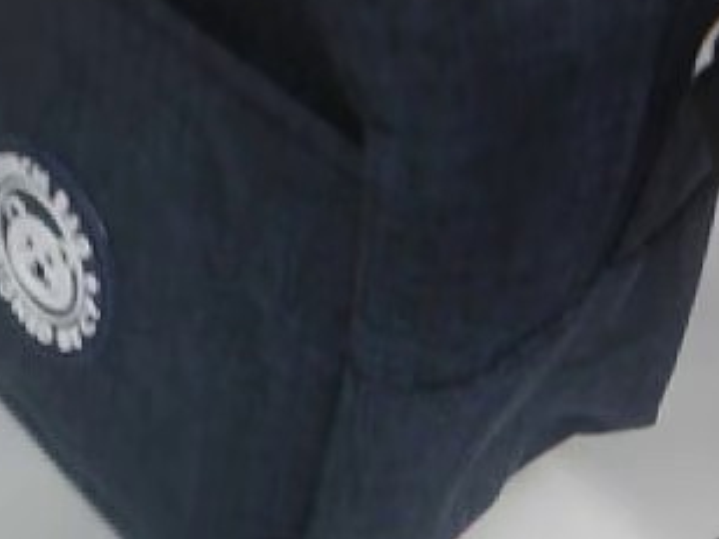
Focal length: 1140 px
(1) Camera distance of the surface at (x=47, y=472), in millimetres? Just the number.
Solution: 271
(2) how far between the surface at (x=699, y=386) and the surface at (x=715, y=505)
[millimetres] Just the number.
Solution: 34
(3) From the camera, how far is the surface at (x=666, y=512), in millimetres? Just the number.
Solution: 281
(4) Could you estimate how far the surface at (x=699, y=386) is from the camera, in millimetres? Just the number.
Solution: 301
